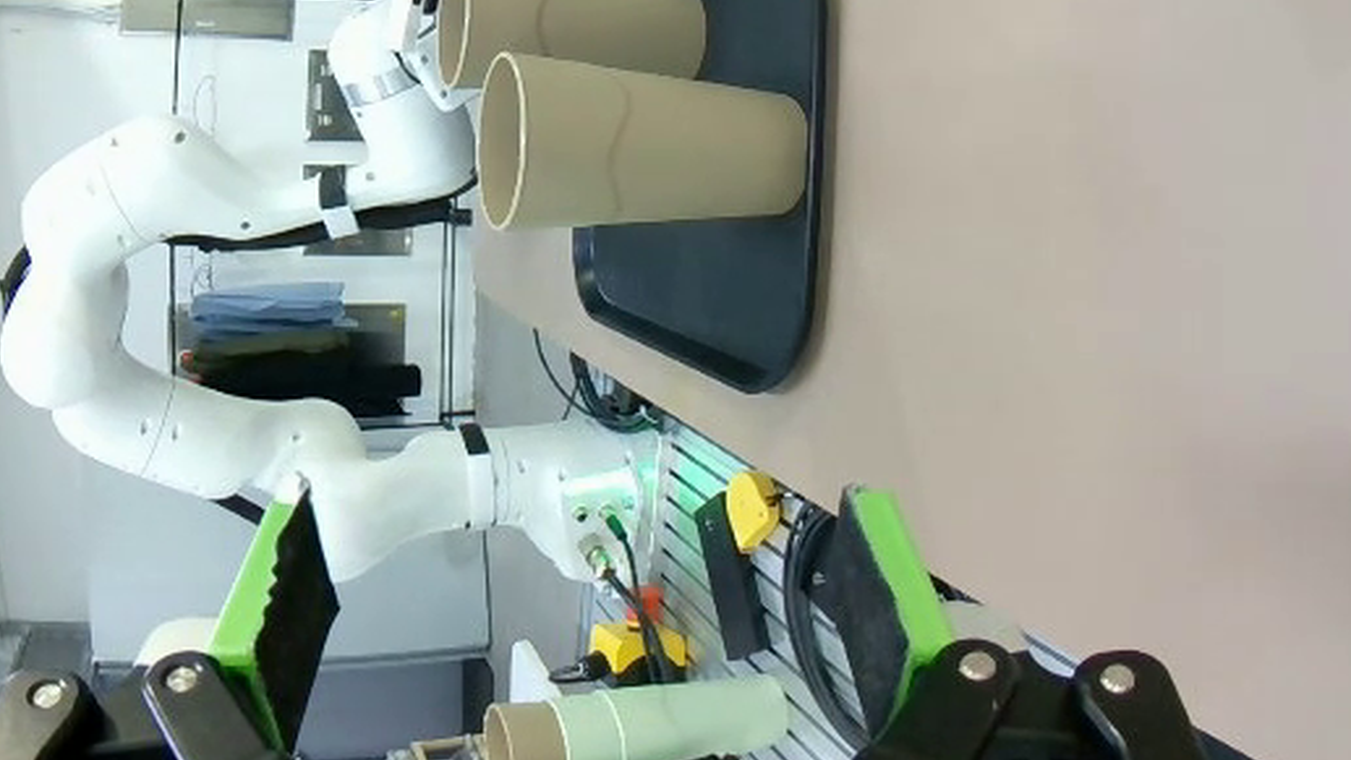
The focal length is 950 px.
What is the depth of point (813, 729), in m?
0.698
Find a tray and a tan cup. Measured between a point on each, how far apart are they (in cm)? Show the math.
Tray: pixel (714, 293), depth ~ 57.7 cm
Tan cup: pixel (497, 3), depth ~ 54.6 cm
Gap across the image ~ 21.5 cm
Depth gap = 57.7 - 54.6 = 3.1 cm
Total distance = sqrt(gap across the image**2 + depth gap**2) = sqrt(21.5**2 + 3.1**2) = 21.7 cm
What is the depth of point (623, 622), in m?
1.006
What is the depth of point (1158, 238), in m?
0.276
